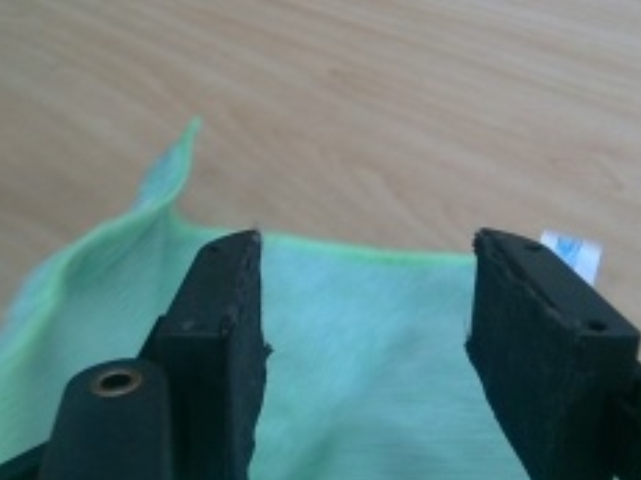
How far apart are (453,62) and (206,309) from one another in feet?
0.917

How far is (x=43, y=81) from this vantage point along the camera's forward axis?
1.107 feet

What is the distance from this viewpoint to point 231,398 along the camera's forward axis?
0.072 meters

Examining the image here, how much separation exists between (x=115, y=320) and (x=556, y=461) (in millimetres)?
184

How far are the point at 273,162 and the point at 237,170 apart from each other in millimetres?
17

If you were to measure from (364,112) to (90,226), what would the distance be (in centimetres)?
13.9

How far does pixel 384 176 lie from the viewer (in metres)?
0.266

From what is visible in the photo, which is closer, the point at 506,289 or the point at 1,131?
the point at 506,289

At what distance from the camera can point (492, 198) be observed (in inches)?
9.98

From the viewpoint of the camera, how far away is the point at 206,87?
32.1 cm

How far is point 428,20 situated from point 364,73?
0.064 metres

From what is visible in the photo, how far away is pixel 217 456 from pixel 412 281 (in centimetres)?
16.3

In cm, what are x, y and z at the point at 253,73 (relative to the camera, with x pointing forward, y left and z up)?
(32.7, 3.6, 9.0)

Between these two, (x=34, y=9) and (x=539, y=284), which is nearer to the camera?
(x=539, y=284)

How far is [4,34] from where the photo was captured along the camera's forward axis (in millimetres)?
378

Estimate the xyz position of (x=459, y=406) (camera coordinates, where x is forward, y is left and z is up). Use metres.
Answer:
(0.193, -0.044, -0.053)

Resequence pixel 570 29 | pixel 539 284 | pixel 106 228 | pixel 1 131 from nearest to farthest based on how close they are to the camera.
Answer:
pixel 539 284 < pixel 106 228 < pixel 1 131 < pixel 570 29

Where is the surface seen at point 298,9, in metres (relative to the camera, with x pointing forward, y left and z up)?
(0.370, 0.014, 0.141)

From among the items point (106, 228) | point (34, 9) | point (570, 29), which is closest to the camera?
point (106, 228)

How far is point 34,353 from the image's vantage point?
0.715 ft

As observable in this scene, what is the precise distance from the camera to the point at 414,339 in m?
0.211

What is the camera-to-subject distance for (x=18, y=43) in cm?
36.9

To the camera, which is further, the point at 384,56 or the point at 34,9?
the point at 34,9
